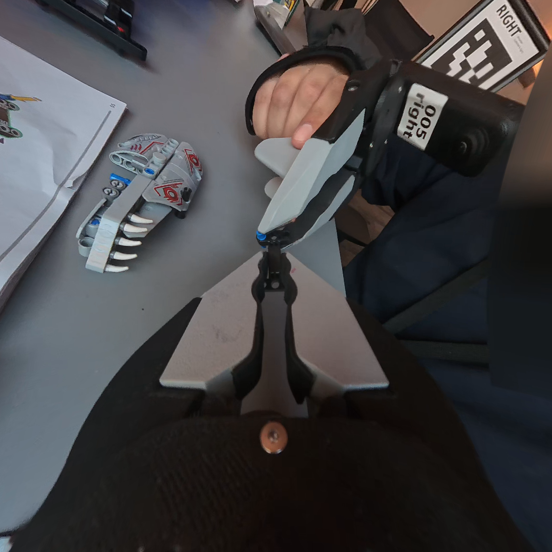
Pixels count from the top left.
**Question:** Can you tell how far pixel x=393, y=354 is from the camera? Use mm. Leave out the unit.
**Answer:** 72

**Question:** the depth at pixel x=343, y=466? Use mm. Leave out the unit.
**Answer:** 46

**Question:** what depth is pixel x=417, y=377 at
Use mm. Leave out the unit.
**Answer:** 66

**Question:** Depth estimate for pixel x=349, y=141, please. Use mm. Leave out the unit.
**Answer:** 152

